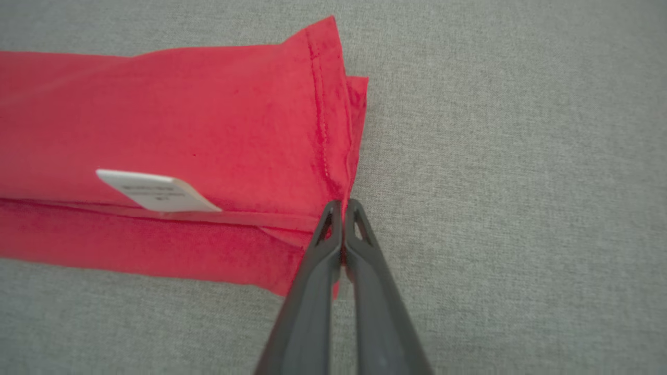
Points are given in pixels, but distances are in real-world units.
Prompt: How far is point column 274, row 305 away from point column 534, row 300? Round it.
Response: Approximately 12 cm.

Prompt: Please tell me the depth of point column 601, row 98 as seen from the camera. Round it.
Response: Looks like 16 cm.

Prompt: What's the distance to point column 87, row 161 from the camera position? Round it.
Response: Around 12 cm.

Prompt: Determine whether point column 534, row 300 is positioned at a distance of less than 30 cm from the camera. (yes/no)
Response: Yes

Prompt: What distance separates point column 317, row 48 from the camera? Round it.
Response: 13 cm or so.

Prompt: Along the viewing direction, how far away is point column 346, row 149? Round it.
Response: I'd say 12 cm.

